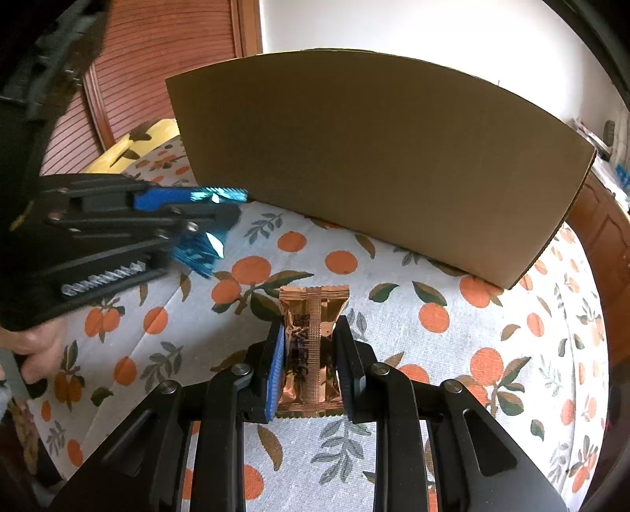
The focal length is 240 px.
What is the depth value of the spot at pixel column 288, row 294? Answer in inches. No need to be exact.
5 inches

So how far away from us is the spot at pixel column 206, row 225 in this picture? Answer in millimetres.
121 millimetres

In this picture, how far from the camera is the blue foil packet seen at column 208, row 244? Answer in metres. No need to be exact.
0.14 metres

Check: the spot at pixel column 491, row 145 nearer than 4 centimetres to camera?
No

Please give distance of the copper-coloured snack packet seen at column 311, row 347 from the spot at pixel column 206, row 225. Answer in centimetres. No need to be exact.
8 centimetres

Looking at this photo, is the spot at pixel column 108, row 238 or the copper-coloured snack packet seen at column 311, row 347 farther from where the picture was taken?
The copper-coloured snack packet seen at column 311, row 347

